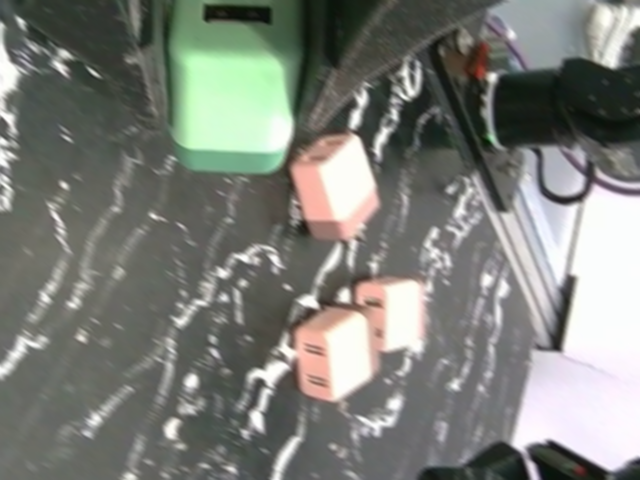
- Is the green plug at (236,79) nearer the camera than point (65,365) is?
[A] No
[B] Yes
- B
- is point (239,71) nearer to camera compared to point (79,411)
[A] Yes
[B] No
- A
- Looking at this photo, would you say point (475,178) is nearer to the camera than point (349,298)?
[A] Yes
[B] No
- B
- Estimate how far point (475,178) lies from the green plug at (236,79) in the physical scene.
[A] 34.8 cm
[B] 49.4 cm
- B
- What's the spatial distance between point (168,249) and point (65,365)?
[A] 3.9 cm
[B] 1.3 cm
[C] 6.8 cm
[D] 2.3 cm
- C
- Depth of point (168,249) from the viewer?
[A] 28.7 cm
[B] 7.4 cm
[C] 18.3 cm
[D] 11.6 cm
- A
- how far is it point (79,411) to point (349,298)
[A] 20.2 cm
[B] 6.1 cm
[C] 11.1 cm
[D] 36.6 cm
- A
